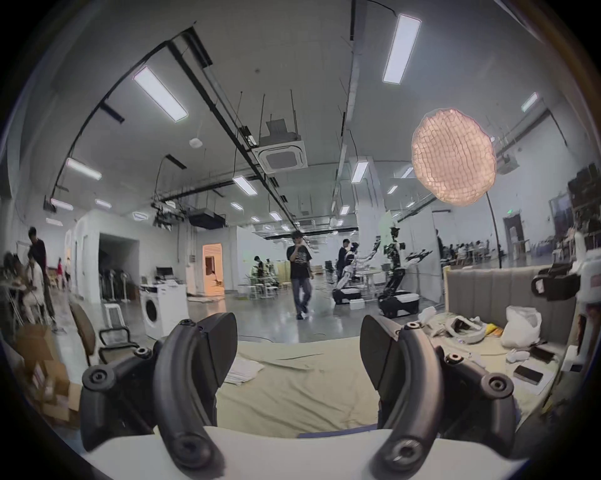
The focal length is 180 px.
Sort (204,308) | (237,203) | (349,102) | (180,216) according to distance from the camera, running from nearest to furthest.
(349,102) → (204,308) → (180,216) → (237,203)

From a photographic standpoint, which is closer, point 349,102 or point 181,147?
point 349,102

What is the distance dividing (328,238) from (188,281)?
21.856 ft

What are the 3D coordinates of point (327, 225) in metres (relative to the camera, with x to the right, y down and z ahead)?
(1.334, -0.741, 8.659)

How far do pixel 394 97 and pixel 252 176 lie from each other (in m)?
4.788

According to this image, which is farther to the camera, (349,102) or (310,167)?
(310,167)

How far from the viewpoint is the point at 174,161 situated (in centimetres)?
523.5

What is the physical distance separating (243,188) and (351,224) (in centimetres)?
537.4

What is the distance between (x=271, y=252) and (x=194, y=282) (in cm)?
380.9

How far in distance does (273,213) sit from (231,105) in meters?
5.012

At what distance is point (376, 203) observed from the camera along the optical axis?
6.407 metres

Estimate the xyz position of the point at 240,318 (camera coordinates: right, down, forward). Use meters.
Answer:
(-1.349, 1.730, 3.567)

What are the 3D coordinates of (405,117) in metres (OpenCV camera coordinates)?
(3.300, -3.882, 4.067)

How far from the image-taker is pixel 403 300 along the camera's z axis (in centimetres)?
246.5

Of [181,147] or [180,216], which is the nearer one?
[181,147]

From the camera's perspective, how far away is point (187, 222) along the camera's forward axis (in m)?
7.076

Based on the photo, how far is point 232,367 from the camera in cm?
72.7

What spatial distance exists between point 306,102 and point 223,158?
3.680 m

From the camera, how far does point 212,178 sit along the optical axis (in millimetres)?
6711

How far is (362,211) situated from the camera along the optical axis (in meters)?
6.490

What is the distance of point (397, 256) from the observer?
8.785 ft

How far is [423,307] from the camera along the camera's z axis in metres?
2.578

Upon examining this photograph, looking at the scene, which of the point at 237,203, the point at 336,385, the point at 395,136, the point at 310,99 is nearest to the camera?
the point at 336,385
